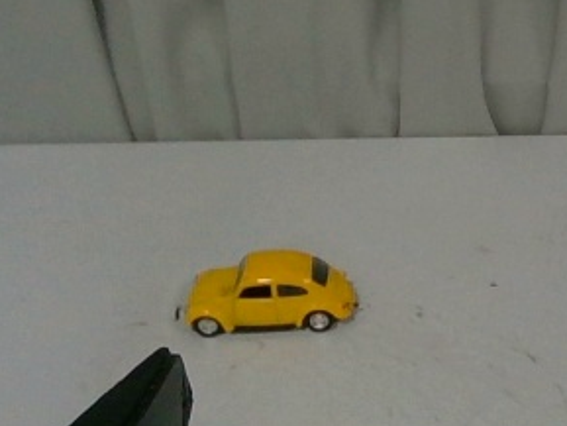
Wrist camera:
The camera is separated from point (x=524, y=340) by 463 mm.
The actual distance between point (x=0, y=301) and point (x=416, y=399) is close to 291 mm.
Measured from the camera, point (x=385, y=317) is 495 mm away.
From the viewpoint of this photo, point (x=403, y=52) is 609 mm away.
The Euclidean distance from point (x=524, y=340) to point (x=403, y=52) measures 258 mm.
Of point (x=497, y=407) and point (x=0, y=301), the one farther from the camera is point (x=0, y=301).
In camera coordinates, point (x=542, y=364) has a depth of 444 mm.
The camera's distance to point (x=416, y=399) comes out to 435 mm.
